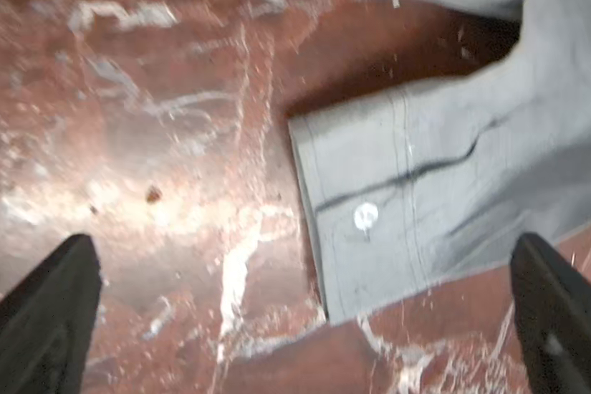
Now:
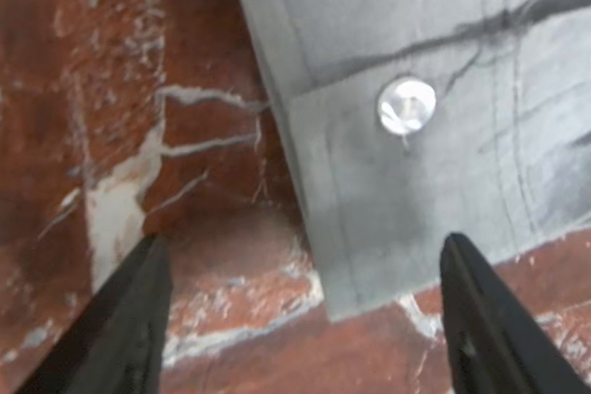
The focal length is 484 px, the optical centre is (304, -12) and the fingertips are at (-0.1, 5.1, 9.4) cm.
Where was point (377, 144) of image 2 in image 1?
[352, 234]
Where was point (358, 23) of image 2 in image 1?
[345, 179]
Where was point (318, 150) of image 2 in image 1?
[328, 237]
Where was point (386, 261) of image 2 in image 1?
[356, 294]
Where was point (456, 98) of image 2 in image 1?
[387, 212]
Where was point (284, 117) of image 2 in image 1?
[313, 222]
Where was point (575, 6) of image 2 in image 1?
[437, 167]
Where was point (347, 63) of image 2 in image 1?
[340, 196]
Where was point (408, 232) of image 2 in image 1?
[366, 279]
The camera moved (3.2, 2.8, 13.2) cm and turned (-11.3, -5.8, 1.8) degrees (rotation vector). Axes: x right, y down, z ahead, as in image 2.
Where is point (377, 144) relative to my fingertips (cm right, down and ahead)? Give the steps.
Match in image 1: (352, 234)
Lens distortion: small
Without the rotation = (352, 234) rotated by (11.3, 5.8, -1.8) degrees = (403, 124)
Shift in x = 403 − 377 = 26 px
Pixels from centre = 403 − 304 = 99 px
Depth = (focal length × move right − pixels from centre × move ahead) / shift = (484 × 3.2 − 99 × 13.2) / 26 = (1548.8 − 1306.8) / 26 = 242 / 26 = 9.3 cm
Right of the camera ≈ 1.4 cm
Down from the camera ≈ 2.8 cm
Offset = (right, down, depth) − fingertips = (1.4, 2.8, 9.3) − (-0.1, 5.1, 9.4) = (1.5, -2.3, -0.1) cm
Would the fingertips close on that exact spot? no
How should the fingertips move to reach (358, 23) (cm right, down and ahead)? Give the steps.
Match in image 1: (345, 179)
Lens distortion: small, but non-square pixels can throw off triangulation
Depth by eye ≈ 8.6 cm
Right of the camera = (x − centre x) × depth / focal length = (358 − 304) × 8.6 / 484 = 1.0 cm
Down from the camera = (y − centre y) × depth / focal length = (23 − (-12)) × 8.6 / 484 = 0.6 cm
Offset = (right, down, depth) − fingertips = (1.0, 0.6, 8.6) − (-0.1, 5.1, 9.4) = (1.1, -4.5, -0.8) cm
Would the fingertips close on that exact spot? no
